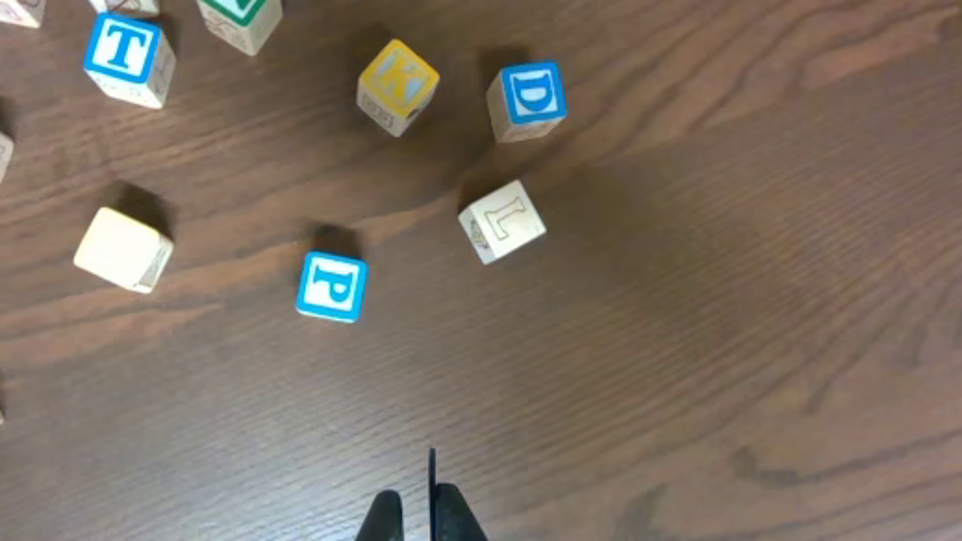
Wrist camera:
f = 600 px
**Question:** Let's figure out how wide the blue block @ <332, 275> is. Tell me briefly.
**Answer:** Roughly 0.030 m.

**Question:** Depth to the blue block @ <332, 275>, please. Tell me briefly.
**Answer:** Roughly 0.293 m from the viewpoint.

